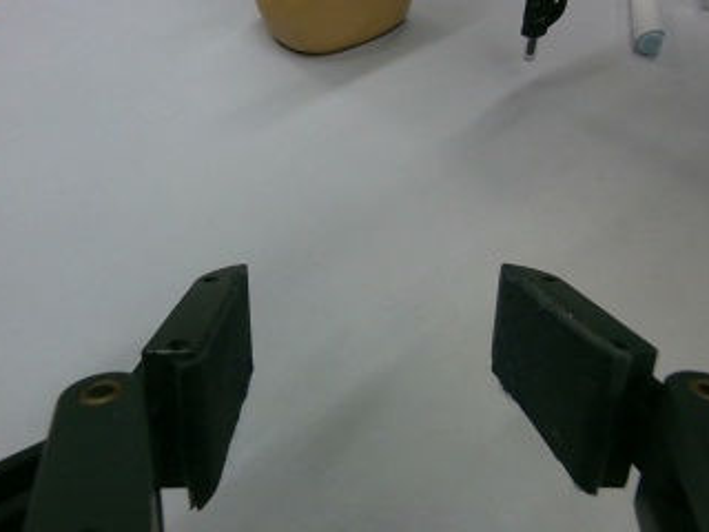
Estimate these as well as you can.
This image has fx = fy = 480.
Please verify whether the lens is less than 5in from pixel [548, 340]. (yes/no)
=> Yes
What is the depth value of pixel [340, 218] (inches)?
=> About 7.4in.
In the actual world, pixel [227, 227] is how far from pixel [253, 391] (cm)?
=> Around 6.8cm, point to point.
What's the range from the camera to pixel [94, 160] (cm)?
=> The depth is 20.5cm.
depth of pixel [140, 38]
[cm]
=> Roughly 25.9cm from the viewpoint.
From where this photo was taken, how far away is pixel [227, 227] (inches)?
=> Depth: 7.3in.
